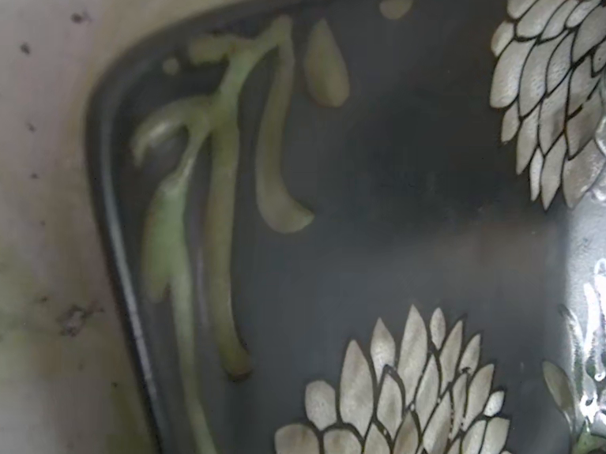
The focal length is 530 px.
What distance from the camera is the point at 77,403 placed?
0.091 metres

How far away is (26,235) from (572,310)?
18.6 centimetres

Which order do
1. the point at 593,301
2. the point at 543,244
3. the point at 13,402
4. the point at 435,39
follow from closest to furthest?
the point at 13,402 < the point at 435,39 < the point at 543,244 < the point at 593,301

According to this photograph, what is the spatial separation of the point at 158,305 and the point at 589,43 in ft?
0.522

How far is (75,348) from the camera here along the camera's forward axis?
90mm

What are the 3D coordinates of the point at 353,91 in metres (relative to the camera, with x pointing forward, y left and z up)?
(0.110, -0.011, 0.026)

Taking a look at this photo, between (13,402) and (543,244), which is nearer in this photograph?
(13,402)

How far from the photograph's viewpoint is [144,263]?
0.272ft

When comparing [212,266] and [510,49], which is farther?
[510,49]

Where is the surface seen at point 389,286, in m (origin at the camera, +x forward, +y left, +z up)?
(0.126, -0.021, -0.013)

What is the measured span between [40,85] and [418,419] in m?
0.114

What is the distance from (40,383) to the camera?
0.285ft

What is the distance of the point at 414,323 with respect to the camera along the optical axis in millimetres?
134

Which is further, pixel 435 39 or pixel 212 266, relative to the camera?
pixel 435 39

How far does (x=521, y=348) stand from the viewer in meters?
0.175

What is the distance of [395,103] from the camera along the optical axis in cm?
11.8

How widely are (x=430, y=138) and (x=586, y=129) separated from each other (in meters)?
0.086

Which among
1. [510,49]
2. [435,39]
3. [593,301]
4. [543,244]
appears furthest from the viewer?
[593,301]

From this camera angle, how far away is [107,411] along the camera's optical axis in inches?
3.74

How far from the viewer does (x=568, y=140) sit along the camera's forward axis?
0.175 meters

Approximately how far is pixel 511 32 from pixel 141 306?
0.117 m

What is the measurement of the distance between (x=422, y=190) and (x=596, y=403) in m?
0.152

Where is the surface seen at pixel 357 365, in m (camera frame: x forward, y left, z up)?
(0.122, -0.013, -0.030)
